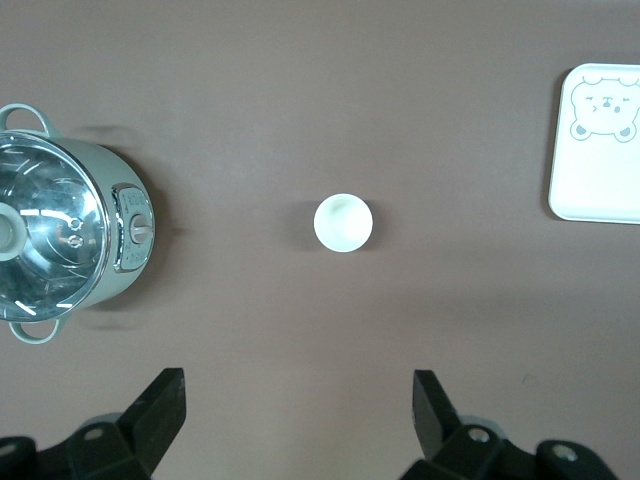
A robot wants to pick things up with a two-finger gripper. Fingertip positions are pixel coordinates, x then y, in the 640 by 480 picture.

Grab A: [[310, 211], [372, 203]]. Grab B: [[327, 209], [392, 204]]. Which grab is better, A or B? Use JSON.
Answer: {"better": "A", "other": "finger_hits_object"}

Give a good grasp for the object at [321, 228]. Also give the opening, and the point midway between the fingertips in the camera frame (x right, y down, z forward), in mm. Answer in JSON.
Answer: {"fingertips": [[311, 223], [375, 220]], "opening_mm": 90, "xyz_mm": [28, -31, 545]}

